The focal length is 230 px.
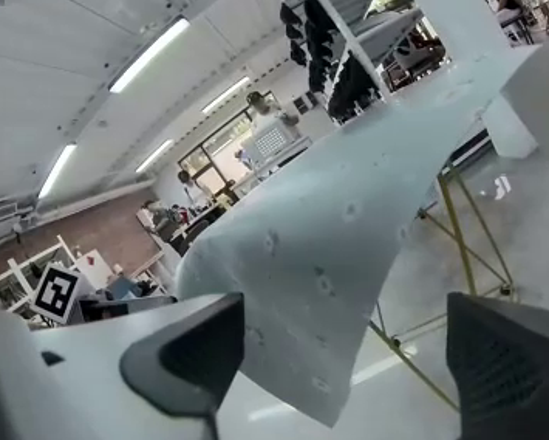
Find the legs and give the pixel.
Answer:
(460,240)

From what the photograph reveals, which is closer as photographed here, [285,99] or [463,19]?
[463,19]

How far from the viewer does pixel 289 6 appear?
1.45m

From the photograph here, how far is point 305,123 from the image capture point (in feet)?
16.21

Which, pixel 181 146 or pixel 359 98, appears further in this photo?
pixel 181 146

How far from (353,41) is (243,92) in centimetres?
390.1

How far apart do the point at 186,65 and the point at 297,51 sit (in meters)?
2.06

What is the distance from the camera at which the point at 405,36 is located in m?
1.22

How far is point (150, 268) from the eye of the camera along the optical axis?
5.38 meters

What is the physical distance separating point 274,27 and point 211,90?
5.543 ft

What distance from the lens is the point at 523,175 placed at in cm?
69.2

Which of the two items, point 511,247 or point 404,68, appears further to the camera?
point 404,68

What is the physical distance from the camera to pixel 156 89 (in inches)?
136.71

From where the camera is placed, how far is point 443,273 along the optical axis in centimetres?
75.9

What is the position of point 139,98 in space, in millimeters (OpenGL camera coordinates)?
(-2279, 1837, -3426)

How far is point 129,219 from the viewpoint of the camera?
5.36 m

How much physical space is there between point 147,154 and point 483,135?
18.807ft

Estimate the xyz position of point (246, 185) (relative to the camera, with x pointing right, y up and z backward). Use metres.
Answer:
(-0.246, 0.297, -2.064)
